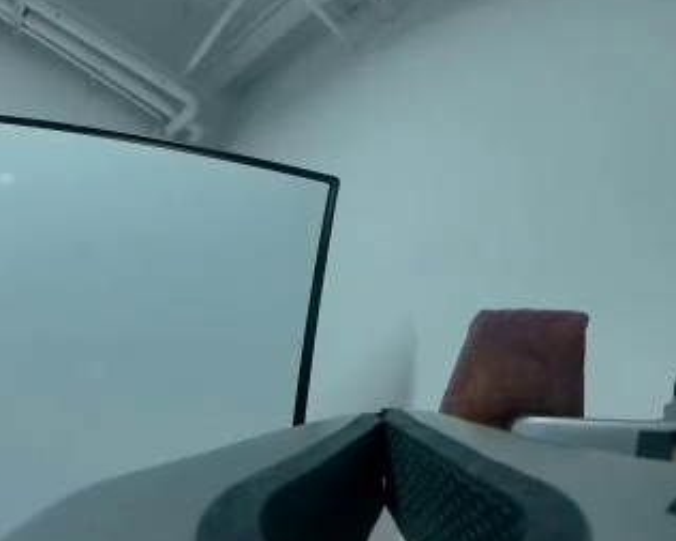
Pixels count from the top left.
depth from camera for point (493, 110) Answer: About 931 millimeters
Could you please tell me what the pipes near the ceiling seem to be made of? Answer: Possibly metal, painted a pale colour
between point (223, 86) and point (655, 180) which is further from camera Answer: Point (223, 86)
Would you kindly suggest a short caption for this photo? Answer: Gripper's upward view of a room
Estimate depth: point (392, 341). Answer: About 931 millimeters
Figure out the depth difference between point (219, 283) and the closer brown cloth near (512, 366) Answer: About 442 millimeters
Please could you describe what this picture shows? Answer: Looking upward past the closed dark tips of a gripper, the photo shows a pale dark-edged panel on the left, a reddish-brown object on the right, and a plain wall with pipes near the ceiling.
